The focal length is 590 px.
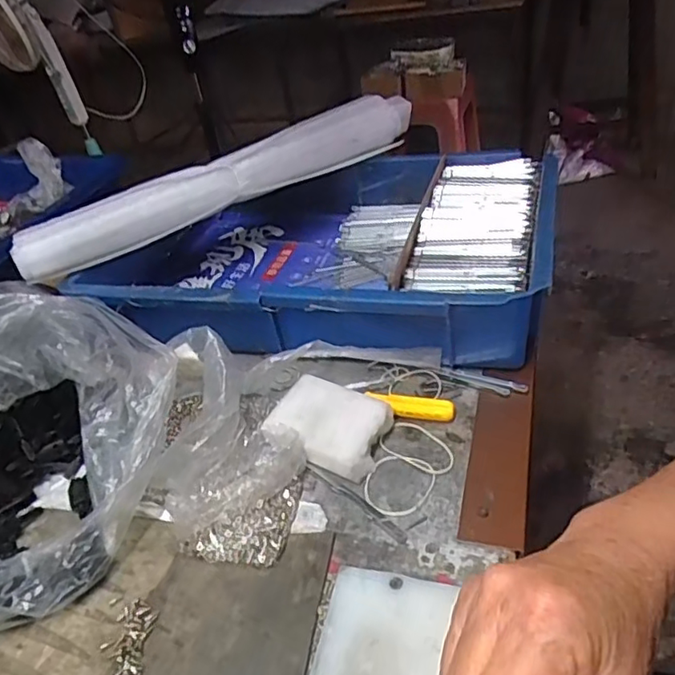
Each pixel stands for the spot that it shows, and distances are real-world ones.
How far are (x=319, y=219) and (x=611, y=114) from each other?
5.907ft

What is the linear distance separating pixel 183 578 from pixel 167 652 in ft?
0.147

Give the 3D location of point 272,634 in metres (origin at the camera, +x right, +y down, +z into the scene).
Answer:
(-0.036, 0.166, 0.332)

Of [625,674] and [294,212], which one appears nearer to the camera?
[625,674]

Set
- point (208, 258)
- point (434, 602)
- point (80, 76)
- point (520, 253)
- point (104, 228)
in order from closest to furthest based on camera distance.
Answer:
1. point (434, 602)
2. point (520, 253)
3. point (104, 228)
4. point (208, 258)
5. point (80, 76)

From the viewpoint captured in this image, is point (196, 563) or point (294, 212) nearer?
point (196, 563)

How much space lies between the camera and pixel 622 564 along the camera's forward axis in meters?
0.233

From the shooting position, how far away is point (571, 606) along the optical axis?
0.659 feet

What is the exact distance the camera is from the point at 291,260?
25.87 inches

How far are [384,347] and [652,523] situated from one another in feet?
0.838

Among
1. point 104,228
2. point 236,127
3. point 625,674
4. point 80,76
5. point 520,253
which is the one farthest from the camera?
point 236,127

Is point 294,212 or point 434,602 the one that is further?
point 294,212

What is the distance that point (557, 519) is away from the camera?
1061 mm

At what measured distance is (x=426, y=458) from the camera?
1.358 ft

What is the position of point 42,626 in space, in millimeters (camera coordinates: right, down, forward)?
(-178, 174, 357)

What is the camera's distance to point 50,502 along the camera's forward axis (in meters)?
0.435

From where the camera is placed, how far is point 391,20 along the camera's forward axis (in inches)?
64.04

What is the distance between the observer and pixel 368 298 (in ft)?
1.463

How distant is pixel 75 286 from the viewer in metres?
0.528

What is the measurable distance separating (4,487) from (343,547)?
0.253 meters

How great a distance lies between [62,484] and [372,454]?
23.1 centimetres

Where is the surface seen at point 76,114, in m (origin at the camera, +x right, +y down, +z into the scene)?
(-0.764, -0.653, 1.739)

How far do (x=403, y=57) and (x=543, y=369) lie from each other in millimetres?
894
